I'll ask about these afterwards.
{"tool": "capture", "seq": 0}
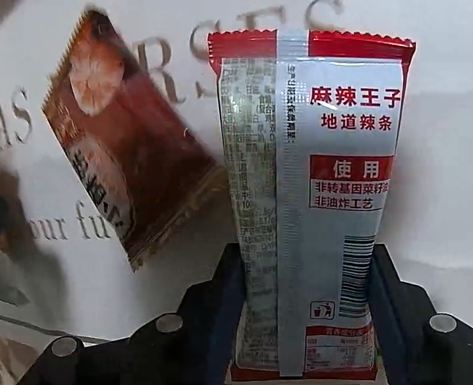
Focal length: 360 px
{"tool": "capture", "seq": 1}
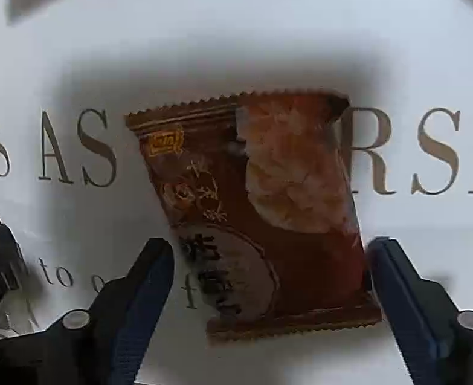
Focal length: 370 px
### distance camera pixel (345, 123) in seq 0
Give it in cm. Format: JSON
{"value_cm": 9.3}

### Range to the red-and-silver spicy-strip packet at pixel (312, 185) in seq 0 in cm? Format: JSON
{"value_cm": 10.2}

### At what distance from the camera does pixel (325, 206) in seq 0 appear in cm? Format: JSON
{"value_cm": 10.3}

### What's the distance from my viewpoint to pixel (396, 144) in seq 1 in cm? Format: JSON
{"value_cm": 10.7}

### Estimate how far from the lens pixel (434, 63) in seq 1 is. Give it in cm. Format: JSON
{"value_cm": 9.4}

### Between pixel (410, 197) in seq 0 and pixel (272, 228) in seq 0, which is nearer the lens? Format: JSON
{"value": "pixel (272, 228) in seq 0"}

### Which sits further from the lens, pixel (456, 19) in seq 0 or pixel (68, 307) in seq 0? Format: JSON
{"value": "pixel (68, 307) in seq 0"}

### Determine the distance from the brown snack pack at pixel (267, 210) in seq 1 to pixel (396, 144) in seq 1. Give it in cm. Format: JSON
{"value_cm": 4.5}

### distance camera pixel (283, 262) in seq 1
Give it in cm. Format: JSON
{"value_cm": 11.7}

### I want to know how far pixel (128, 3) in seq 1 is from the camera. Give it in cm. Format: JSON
{"value_cm": 10.6}

